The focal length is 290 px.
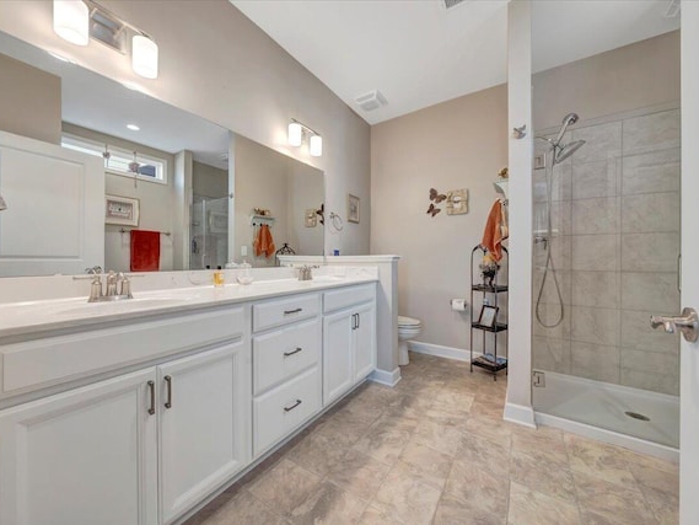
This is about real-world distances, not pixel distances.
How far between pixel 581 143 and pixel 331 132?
6.82 ft

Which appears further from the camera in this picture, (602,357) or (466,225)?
(466,225)

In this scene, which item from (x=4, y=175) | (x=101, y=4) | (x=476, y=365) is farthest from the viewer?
(x=476, y=365)

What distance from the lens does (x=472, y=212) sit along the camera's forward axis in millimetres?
2854

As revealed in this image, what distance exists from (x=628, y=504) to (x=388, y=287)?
161 centimetres

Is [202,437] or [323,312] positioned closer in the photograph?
[202,437]

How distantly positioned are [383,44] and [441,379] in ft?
8.97

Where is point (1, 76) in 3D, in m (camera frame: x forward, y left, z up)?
(1.03, 1.32, 0.70)

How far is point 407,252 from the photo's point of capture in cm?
323

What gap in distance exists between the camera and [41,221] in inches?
43.6

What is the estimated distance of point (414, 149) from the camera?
10.4 feet

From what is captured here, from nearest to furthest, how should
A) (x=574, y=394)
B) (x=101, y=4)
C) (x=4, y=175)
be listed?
(x=4, y=175) < (x=101, y=4) < (x=574, y=394)

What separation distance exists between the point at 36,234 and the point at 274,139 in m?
1.52

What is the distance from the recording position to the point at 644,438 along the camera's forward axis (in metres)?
1.62

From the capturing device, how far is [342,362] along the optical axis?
190 cm

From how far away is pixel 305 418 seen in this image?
1580 mm

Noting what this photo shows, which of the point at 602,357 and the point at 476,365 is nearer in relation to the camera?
the point at 602,357

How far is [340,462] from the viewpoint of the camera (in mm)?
1442

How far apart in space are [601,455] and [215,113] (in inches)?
115

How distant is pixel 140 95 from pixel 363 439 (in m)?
2.18

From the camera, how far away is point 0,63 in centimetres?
103

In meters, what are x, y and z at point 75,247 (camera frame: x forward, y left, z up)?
(1.19, 1.19, 0.06)

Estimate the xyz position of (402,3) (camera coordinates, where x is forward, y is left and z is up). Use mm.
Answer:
(1872, -339, 1684)
